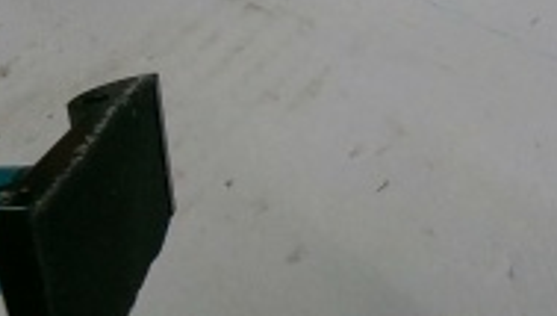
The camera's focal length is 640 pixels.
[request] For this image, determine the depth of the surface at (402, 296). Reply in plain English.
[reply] The surface at (402, 296) sits about 16cm away.
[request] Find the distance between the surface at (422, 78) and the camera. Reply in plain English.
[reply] Approximately 20cm.
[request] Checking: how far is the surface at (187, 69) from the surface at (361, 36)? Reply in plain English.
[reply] About 6cm apart.
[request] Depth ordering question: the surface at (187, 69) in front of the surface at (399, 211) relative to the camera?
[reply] No
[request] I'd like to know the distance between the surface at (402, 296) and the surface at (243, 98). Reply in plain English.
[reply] I get 8cm.
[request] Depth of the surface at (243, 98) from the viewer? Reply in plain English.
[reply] It's roughly 21cm from the lens.
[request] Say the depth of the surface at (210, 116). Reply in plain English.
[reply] Somewhere near 20cm.
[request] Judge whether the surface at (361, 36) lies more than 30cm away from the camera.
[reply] No
